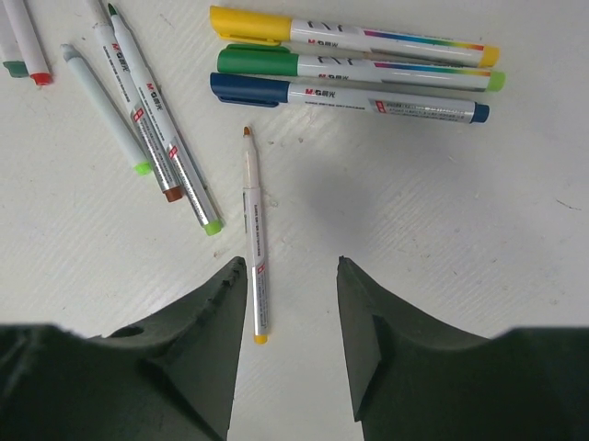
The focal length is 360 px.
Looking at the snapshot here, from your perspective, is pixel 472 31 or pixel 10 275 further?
pixel 10 275

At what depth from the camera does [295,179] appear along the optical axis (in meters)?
0.204

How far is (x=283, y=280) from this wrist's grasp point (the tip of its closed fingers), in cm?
7.5

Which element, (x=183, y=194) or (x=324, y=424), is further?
(x=324, y=424)

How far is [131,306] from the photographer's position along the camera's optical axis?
0.242 metres

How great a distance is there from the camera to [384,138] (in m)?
0.191

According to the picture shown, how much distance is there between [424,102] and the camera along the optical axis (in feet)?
0.574

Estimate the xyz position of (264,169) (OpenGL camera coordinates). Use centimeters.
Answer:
(-1.8, 3.1, -20.5)

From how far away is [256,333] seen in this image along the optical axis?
0.226m

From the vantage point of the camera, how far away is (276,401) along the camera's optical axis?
247mm

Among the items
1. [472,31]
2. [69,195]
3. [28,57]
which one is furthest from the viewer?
[69,195]

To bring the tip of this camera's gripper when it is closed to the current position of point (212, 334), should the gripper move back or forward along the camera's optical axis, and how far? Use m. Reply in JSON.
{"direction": "back", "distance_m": 0.064}

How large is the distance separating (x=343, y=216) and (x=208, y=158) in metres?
0.085

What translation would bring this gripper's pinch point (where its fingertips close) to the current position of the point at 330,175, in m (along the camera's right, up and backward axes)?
(0.021, 0.045, -0.051)

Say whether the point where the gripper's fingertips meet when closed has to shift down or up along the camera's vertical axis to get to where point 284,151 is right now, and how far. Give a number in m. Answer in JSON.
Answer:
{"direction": "up", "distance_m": 0.058}

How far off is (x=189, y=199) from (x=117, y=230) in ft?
0.194

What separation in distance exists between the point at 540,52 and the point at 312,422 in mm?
257

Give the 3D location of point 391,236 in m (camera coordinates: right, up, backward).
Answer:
(0.055, -0.008, -0.205)

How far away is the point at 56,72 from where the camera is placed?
20.6 centimetres

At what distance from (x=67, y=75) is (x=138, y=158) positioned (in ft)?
0.210

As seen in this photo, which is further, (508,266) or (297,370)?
(297,370)

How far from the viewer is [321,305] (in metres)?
0.223

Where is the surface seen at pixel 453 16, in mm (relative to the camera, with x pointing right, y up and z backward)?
(76, 101, -172)

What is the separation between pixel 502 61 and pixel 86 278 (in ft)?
0.915

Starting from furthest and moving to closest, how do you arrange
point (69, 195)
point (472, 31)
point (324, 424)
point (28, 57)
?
point (324, 424), point (69, 195), point (28, 57), point (472, 31)

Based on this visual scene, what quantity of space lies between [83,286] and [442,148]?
244 millimetres

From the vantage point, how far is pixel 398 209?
201 millimetres
